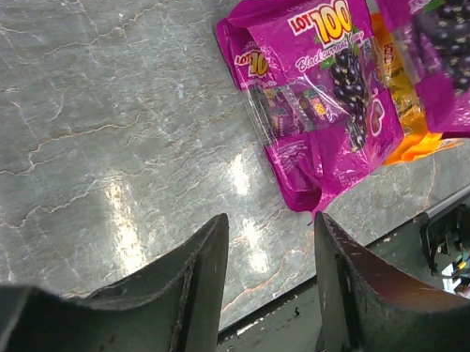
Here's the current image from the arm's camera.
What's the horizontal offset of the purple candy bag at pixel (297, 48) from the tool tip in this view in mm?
right: 19mm
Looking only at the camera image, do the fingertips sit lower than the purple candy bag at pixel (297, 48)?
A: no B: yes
B
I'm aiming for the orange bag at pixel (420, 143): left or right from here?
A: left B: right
B
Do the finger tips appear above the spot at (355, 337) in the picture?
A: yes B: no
A
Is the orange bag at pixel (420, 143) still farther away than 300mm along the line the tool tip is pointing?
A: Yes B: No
B
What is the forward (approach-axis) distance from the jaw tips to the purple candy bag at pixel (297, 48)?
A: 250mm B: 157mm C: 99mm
B
